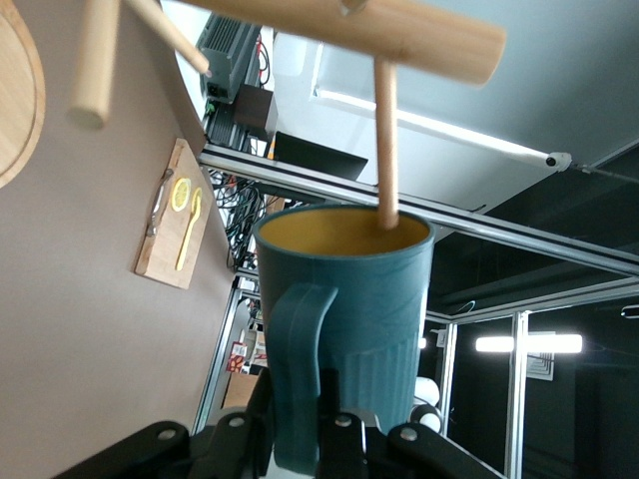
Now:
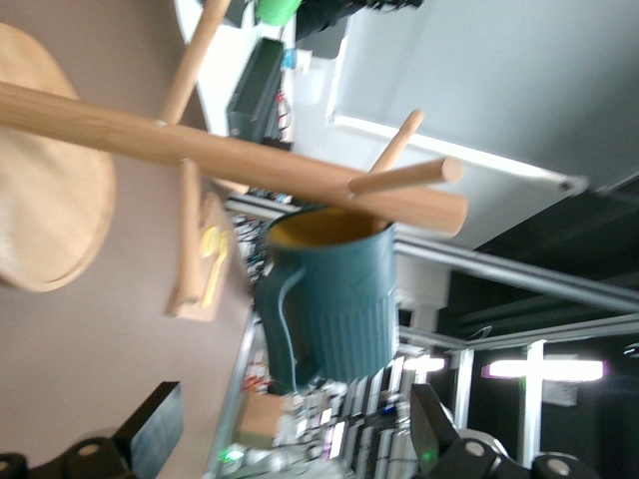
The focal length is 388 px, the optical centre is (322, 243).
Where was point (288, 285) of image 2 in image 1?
moved
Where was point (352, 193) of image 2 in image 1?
[346, 7]
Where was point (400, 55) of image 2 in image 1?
hidden
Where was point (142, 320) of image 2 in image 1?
[99, 273]
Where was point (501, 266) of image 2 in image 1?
[495, 226]
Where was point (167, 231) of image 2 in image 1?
[127, 171]
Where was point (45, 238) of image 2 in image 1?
out of view
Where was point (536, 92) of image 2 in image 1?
[523, 64]
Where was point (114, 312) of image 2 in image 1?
[60, 256]
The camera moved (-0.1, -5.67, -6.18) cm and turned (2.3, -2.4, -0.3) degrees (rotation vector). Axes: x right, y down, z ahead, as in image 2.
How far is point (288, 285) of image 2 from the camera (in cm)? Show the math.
Match in image 1: it moved, so can't triangulate
Depth by eye ≈ 20.5 cm
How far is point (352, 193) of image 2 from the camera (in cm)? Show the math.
Match in image 1: (346, 7)
Lens distortion: small
With the camera's turn undone = (346, 7) rotated by (-2.3, 2.4, 0.3) degrees = (363, 27)
Disparity in y = 27 - 193 = -166 px
Pixels from centre = 27 - 243 = -216 px
Depth = (focal length · move down - pixels from centre · move ahead) / disparity = (388 · (-5.67) - (-216) · (-6.18)) / (-166) = (-2199.96 - 1334.88) / (-166) = -3534.84 / (-166) = 21.3 cm
